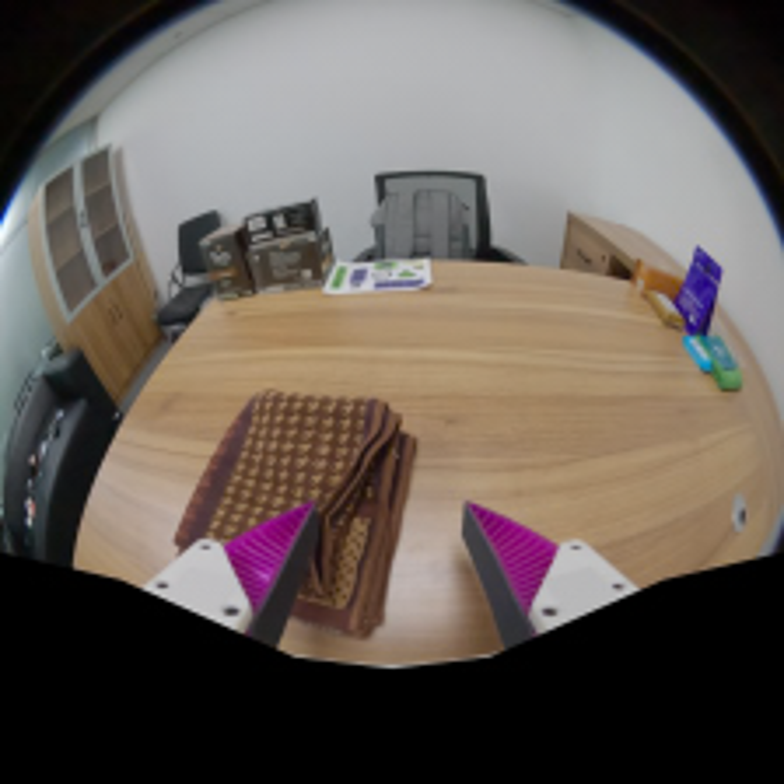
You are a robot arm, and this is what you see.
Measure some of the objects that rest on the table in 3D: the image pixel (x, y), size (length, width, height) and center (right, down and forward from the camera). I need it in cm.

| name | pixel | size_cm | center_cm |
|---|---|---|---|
| brown patterned cloth | [351, 460] | [18.4, 17.2, 5.5] | [-7.9, 8.9, 22.8] |

